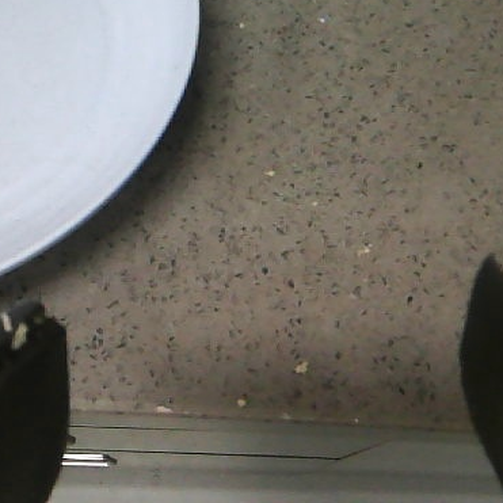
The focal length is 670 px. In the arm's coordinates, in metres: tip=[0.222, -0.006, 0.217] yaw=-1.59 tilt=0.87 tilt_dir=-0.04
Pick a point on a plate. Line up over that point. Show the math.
Plate: pixel (8, 0)
Where the gripper would land: (255, 433)
Gap right in the image: about -0.102 m
Gap up in the image: about 0.172 m
Image right, in the arm's axes = (cos(yaw), sin(yaw)) = (cos(-1.59), sin(-1.59)) = (-0.019, -1.000)
Image up, in the arm's axes = (-sin(yaw), cos(yaw)) = (1.000, -0.019)
Move = gap right * image right + gap up * image up = -0.102 * (-0.019, -1.000) + 0.172 * (1.000, -0.019) = (0.174, 0.099) m
Goal = tip + move = (0.222, -0.006) + (0.174, 0.099) = (0.396, 0.093) m
Length of the move = sqrt(0.174^2 + 0.099^2) = 0.200 m
Lined up already (within 0.02 m)? 0.200 >= 0.02, so no
